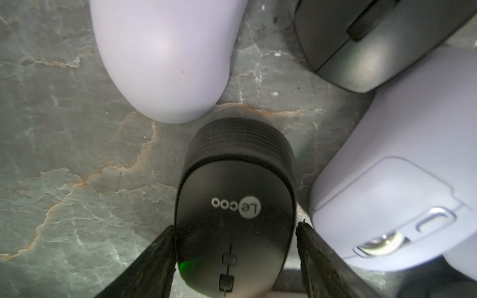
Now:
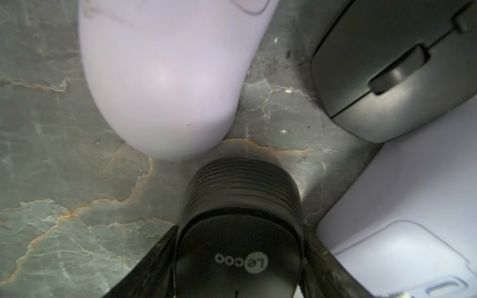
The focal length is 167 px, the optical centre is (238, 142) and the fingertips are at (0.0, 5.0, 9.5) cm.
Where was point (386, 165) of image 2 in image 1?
[374, 116]
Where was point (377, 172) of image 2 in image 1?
[366, 125]
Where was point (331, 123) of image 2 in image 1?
[320, 83]
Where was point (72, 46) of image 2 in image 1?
[84, 25]
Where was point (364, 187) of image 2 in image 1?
[355, 141]
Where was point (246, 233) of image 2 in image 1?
[240, 176]
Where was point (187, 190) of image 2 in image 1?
[187, 153]
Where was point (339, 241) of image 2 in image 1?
[331, 189]
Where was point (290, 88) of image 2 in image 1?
[278, 51]
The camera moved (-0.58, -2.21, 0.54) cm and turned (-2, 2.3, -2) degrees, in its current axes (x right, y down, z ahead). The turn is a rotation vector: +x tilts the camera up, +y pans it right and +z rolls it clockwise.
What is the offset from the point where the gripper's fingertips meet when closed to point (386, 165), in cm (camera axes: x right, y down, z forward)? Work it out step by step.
Match in image 1: (374, 116)
Lens distortion: small, but non-square pixels can throw off triangulation
Depth by eye: about 7.7 cm
Right of the camera = (x - centre x) * depth / focal length = (386 - 238) * 7.7 / 167 = 6.8 cm
Down from the camera = (y - centre y) * depth / focal length = (165 - 142) * 7.7 / 167 = 1.1 cm
Offset = (right, down, depth) - fingertips = (6.8, 1.1, 7.7) - (0.0, 5.0, 9.5) = (6.8, -3.9, -1.8) cm
Between the fingers? no
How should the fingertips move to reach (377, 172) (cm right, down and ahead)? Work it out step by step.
Match in image 1: (366, 125)
Lens distortion: small
Without the rotation = (366, 125) rotated by (2, -2.3, 2) degrees = (357, 124)
Disparity in y = 124 - 172 = -48 px
Pixels from centre = 124 - 142 = -18 px
Depth = (focal length * move down - pixels from centre * move ahead) / disparity = (167 * (-2.21) - (-18) * 0.54) / (-48) = (-369.07 - (-9.72)) / (-48) = -359.35 / (-48) = 7.5 cm
Right of the camera = (x - centre x) * depth / focal length = (377 - 238) * 7.5 / 167 = 6.2 cm
Down from the camera = (y - centre y) * depth / focal length = (172 - 142) * 7.5 / 167 = 1.3 cm
Offset = (right, down, depth) - fingertips = (6.2, 1.3, 7.5) - (0.0, 5.0, 9.5) = (6.2, -3.7, -2.0) cm
Between the fingers? no
